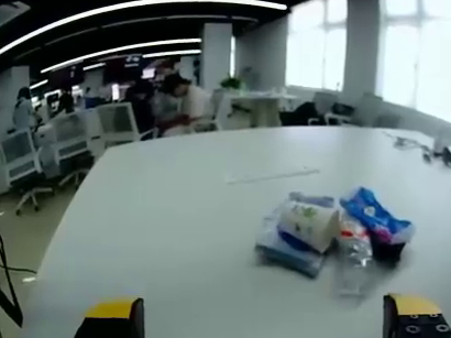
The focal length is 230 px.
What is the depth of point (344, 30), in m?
2.655
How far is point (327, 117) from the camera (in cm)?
256.6
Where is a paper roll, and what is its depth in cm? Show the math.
Pixel: (312, 224)
Edges: (305, 243), (312, 205)
Apparent span = √((312 - 305)² + (243 - 205)²) = 39 px
Actual span ≈ 6.1 cm
Distance from the camera = focal length × actual span / apparent span = 230 × 6.1 / 39 = 36.0 cm
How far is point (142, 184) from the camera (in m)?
0.594
